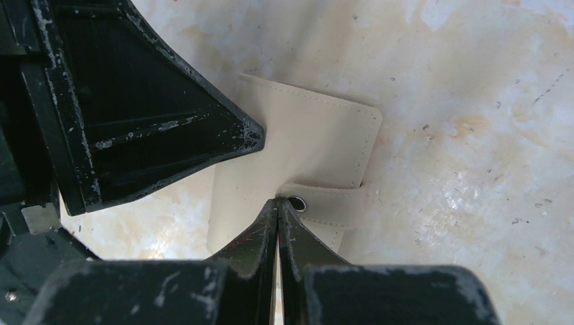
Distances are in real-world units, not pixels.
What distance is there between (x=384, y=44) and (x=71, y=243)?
0.854 ft

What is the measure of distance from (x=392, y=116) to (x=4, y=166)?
14.6 cm

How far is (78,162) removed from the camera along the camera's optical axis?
87 mm

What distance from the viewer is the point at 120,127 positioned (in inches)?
3.91

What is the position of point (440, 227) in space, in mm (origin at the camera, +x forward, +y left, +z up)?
(147, -78, -32)

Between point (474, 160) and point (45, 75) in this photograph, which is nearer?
point (45, 75)

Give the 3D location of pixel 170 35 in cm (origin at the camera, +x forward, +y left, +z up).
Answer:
(17.6, 7.0, 7.8)

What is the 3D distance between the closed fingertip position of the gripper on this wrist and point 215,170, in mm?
47

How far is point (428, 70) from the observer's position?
0.455 ft

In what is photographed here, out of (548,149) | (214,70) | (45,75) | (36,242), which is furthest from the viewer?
(36,242)

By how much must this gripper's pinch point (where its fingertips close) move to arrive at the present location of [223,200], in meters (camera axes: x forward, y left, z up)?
(0.020, 0.033, 0.000)

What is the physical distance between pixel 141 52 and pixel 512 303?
0.643ft

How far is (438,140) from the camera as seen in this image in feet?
0.465

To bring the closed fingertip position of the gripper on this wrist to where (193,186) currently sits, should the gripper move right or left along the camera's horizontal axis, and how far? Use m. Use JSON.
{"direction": "left", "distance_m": 0.056}

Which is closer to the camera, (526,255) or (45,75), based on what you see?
(45,75)

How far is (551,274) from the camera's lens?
0.445 feet

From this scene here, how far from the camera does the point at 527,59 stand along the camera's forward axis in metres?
0.127

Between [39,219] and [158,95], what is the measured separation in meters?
0.053

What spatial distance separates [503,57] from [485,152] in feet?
0.141

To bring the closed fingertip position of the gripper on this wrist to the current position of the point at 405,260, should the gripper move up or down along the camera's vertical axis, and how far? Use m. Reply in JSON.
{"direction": "down", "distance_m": 0.030}

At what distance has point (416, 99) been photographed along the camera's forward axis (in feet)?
0.466

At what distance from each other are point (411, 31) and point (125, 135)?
13.2cm

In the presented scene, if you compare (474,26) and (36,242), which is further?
(36,242)

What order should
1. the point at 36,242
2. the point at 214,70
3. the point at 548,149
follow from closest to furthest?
1. the point at 548,149
2. the point at 214,70
3. the point at 36,242

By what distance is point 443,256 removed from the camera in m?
0.148

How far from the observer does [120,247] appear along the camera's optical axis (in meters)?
0.212

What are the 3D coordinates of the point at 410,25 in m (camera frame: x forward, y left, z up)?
(0.138, -0.059, 0.066)
